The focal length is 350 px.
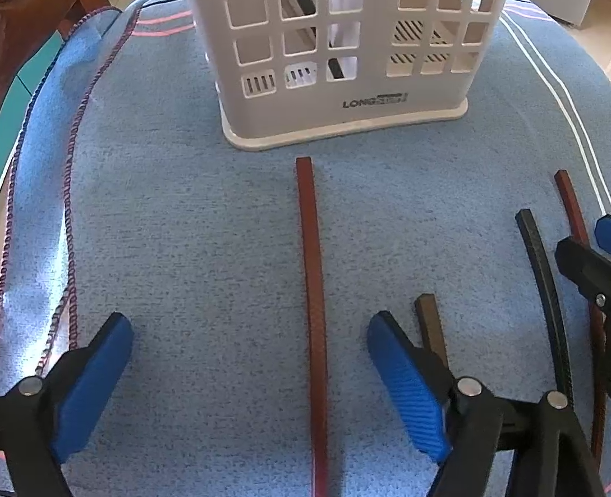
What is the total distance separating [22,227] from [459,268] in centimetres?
19.8

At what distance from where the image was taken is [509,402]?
2.94 inches

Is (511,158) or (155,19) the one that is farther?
(155,19)

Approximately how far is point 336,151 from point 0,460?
0.702ft

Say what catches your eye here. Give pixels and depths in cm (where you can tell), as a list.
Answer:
- white slotted holder (348, 5): 9.7 cm
- brown chopstick (432, 328): 12.0 cm
- black chopstick (544, 280)
- blue-clothed bench (179, 229): 13.3 cm
- red chopstick (314, 314): 12.3 cm

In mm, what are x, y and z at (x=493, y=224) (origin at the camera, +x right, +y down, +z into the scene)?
(86, -9, 139)

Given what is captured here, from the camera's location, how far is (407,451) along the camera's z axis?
0.345ft

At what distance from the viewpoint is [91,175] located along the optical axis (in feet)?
0.434

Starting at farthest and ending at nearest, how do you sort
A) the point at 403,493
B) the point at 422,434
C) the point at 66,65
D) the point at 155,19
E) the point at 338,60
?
the point at 155,19 → the point at 66,65 → the point at 338,60 → the point at 403,493 → the point at 422,434

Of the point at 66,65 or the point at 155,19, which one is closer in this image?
the point at 66,65

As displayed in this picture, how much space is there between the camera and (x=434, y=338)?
119mm

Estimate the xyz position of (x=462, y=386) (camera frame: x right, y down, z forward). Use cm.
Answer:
(4.2, 3.5, 7.7)

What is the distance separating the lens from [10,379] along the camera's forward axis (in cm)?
10.0

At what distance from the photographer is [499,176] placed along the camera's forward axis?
0.489 feet

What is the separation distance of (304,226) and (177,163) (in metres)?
0.065

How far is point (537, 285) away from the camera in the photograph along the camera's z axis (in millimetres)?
128

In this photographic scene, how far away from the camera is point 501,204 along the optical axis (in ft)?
0.469

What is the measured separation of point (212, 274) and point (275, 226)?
0.032 meters
